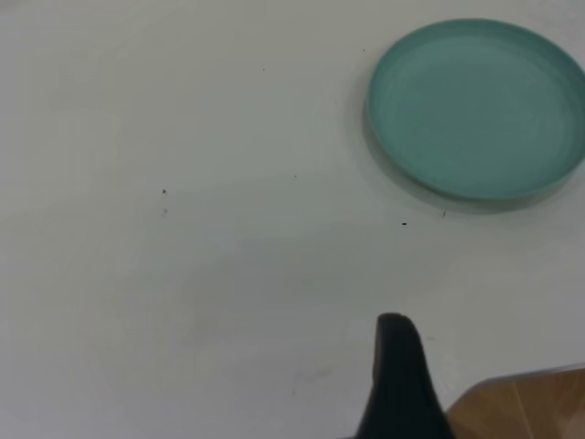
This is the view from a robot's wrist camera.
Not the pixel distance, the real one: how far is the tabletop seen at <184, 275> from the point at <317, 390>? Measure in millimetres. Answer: 142
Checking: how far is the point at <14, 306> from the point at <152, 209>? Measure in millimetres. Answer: 132
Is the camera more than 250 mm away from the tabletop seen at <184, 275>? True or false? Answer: True
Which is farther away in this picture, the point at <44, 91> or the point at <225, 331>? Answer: point at <44, 91>
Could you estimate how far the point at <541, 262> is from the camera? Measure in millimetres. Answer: 450
